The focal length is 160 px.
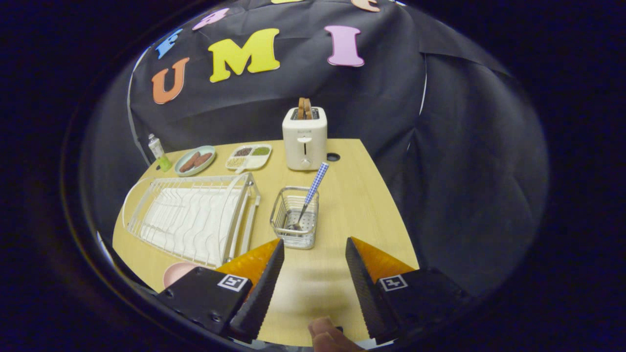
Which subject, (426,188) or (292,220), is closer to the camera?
(292,220)

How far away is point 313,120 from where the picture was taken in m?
0.400

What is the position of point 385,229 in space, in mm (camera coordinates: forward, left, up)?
(311, -151, -124)

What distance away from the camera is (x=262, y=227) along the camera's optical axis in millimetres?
324

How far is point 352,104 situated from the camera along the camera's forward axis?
2.109ft

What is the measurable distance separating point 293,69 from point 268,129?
0.354 meters

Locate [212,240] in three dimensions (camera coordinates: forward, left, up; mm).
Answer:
(275, 240, -158)

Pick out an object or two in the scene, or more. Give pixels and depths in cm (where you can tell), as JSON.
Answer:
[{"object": "spoon", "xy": [312, 192], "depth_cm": 28.7}, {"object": "white toaster", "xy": [304, 138], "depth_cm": 39.7}, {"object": "small bottle", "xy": [159, 152]}, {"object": "pink plate", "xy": [177, 273]}, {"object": "small wire basket", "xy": [295, 217]}, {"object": "divided tray", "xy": [248, 157], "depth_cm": 53.6}]

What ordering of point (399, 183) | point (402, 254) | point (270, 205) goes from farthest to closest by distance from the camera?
point (399, 183), point (270, 205), point (402, 254)

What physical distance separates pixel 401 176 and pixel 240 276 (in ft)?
3.361

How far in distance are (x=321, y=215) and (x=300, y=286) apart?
0.188 metres

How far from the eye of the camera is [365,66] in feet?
1.626

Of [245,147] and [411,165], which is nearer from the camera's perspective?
[245,147]

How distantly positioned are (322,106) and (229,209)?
0.605 m

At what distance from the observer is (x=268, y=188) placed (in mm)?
420

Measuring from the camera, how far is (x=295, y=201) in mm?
338

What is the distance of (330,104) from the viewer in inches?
25.14

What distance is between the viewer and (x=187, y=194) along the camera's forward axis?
1.234 ft
